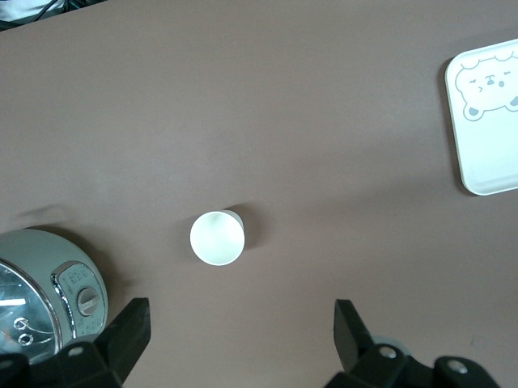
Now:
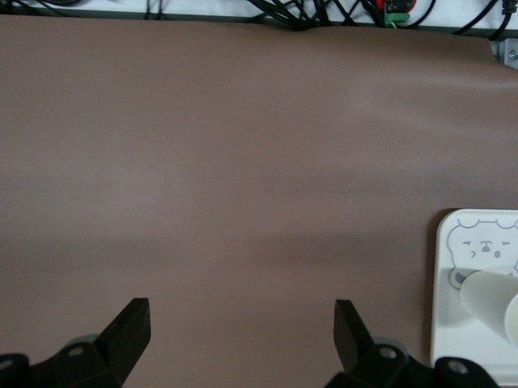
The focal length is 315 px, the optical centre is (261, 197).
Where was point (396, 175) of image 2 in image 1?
[401, 43]
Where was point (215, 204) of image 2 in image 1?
[267, 103]
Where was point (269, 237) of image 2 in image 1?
[313, 117]
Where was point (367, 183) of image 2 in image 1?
[379, 55]
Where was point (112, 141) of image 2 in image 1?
[180, 76]
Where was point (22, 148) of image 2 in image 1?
[120, 100]
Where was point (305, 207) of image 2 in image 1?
[335, 87]
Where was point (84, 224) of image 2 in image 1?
[177, 143]
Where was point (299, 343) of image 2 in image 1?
[355, 193]
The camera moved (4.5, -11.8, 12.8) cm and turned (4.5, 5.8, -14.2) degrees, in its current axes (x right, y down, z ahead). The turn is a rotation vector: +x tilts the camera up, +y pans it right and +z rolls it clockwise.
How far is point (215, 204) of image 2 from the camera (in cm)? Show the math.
Same point in image 1: (267, 103)
Lens distortion: small
With the camera's turn undone = (267, 103) rotated by (-4.5, -5.8, 14.2) degrees = (255, 130)
Parallax in y = 130 − 204 = -74 px
Pixels from centre = 130 − 197 = -67 px
Depth = (focal length × move down − pixels from centre × move ahead) ÷ parallax = (315 × (-11.8) − (-67) × 12.8) ÷ (-74) = (-3717 − (-857.6)) ÷ (-74) = -2859.4 ÷ (-74) = 38.6 cm
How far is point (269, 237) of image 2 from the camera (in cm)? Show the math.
Same point in image 1: (313, 117)
Lens distortion: small
With the camera's turn undone = (313, 117) rotated by (-4.5, -5.8, 14.2) degrees = (295, 154)
Parallax in y = 154 − 237 = -83 px
Pixels from centre = 154 − 197 = -43 px
Depth = (focal length × move down − pixels from centre × move ahead) ÷ parallax = (315 × (-11.8) − (-43) × 12.8) ÷ (-83) = (-3717 − (-550.4)) ÷ (-83) = -3166.6 ÷ (-83) = 38.2 cm
